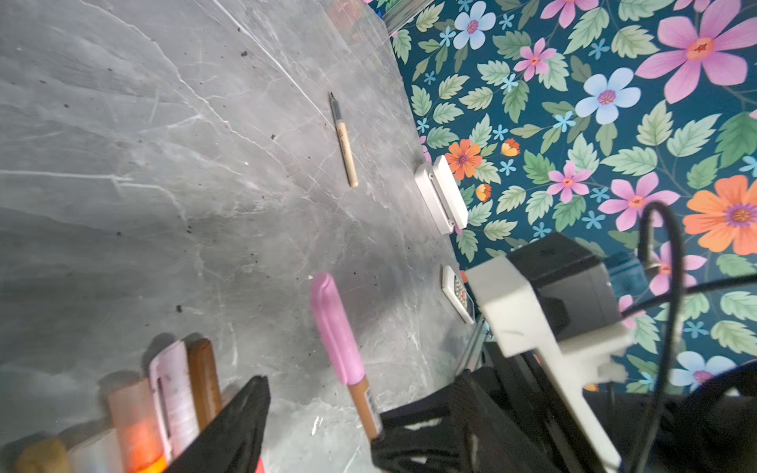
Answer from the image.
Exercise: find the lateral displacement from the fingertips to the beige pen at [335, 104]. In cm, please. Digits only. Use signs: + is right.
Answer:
-3.2
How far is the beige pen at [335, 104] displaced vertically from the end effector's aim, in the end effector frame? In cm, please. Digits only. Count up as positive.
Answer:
+8.1
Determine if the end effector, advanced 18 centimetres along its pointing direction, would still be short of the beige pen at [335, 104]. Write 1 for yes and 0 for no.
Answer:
1
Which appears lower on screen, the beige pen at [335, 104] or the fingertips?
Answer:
the fingertips
